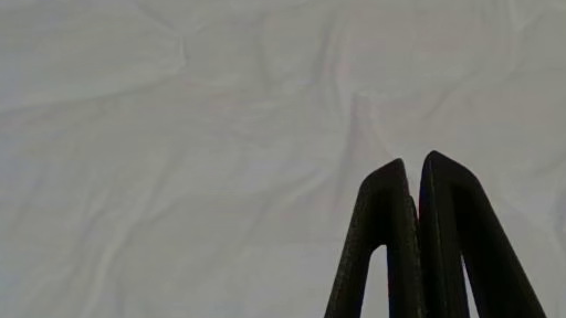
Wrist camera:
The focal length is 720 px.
Say the depth of the white duvet at (x=86, y=139).
Options: 26.9 cm | 57.8 cm
Answer:
57.8 cm
How far does the spot at (x=296, y=110) sit from the white duvet at (x=86, y=139)?
Options: 16.5 cm | 8.5 cm
Answer:
16.5 cm
Let me know the depth of the spot at (x=270, y=54).
Options: 39.7 cm | 65.6 cm
Answer:
65.6 cm
Compute the depth of the spot at (x=124, y=267) in camera coordinates.
Options: 12.7 cm | 6.6 cm | 46.7 cm | 24.4 cm
Answer:
46.7 cm
Tell me the distance from the viewpoint to the spot at (x=159, y=264).
Options: 46.5 cm | 26.2 cm | 146.3 cm | 82.5 cm
Answer:
46.5 cm
